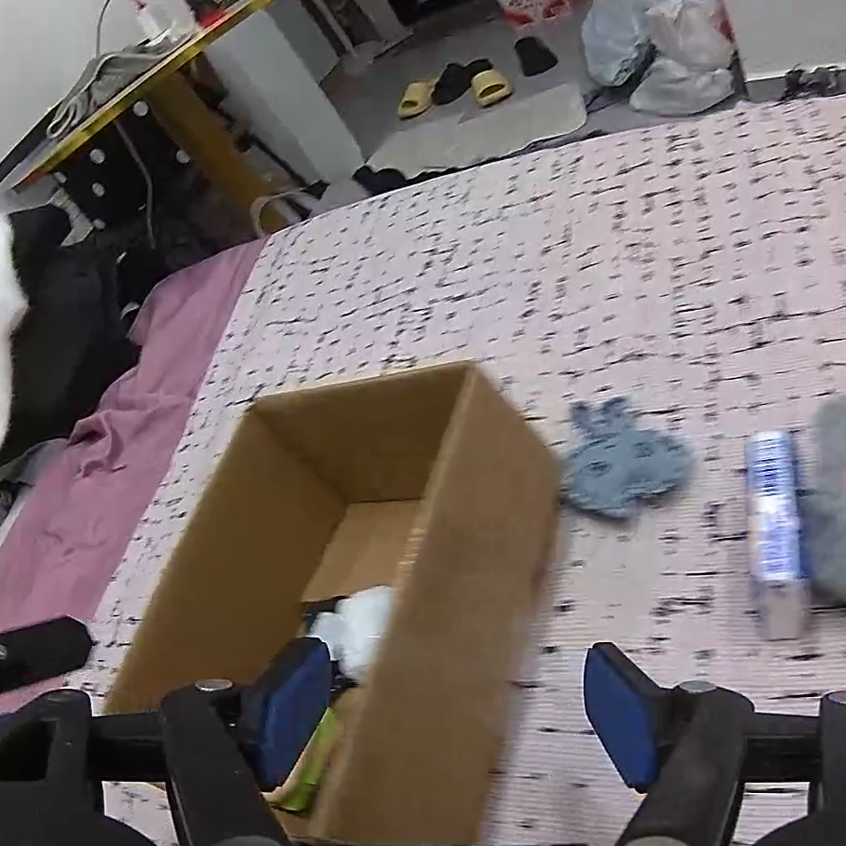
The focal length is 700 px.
From the blue-and-white pack at (775, 517) to the box at (436, 526): what is the 3D move in camera-relative left/right, up/down and forward/back? Answer in millimeters. Use signs: + is left and up and forward. Answer in JSON.
Answer:
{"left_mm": 126, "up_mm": -3, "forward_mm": 8}
quick one: does the blue-and-white pack move right or left to get to the small blue-grey cloth at (626, 456)? Answer in JSON.
Answer:
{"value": "left"}
Hey, can you tell me if the small blue-grey cloth at (626, 456) is narrower than 80 mm? Answer in JSON.
Answer:
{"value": true}
